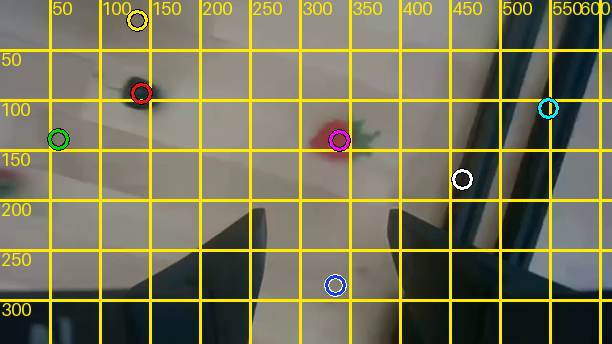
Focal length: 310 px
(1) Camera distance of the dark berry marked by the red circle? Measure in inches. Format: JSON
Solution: {"value_in": 9.2}
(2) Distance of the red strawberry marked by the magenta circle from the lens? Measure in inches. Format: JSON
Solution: {"value_in": 10.2}
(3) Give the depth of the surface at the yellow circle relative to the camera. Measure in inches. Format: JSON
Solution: {"value_in": 9.6}
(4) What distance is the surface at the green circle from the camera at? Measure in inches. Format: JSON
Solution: {"value_in": 9.5}
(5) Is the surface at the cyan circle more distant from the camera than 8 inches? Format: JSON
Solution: {"value": true}
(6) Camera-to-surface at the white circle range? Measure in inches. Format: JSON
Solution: {"value_in": 10.5}
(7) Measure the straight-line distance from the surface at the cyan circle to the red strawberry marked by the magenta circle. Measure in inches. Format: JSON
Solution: {"value_in": 7.3}
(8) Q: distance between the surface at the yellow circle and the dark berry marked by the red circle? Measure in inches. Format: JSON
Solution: {"value_in": 2.4}
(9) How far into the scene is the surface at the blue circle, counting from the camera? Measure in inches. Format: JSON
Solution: {"value_in": 10.4}
